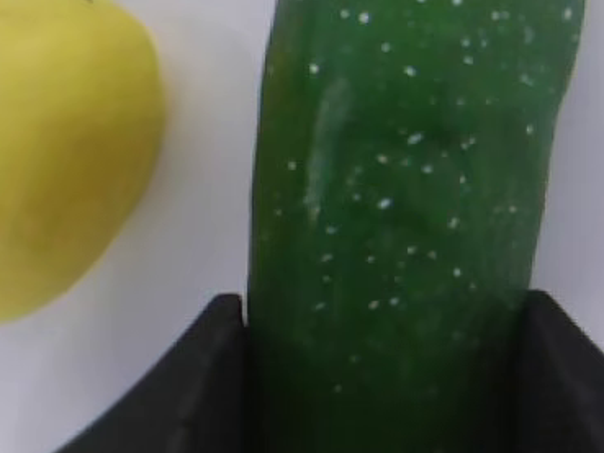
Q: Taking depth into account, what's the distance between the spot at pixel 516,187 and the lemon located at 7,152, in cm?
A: 8.3 centimetres.
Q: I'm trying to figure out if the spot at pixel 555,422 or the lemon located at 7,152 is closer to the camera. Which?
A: The spot at pixel 555,422.
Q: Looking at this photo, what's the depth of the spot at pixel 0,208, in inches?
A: 5.3 inches.
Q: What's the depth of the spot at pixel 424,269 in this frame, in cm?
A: 9.2 centimetres.
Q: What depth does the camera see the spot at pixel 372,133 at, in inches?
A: 3.6 inches.
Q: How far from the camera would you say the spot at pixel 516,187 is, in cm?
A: 9.5 centimetres.
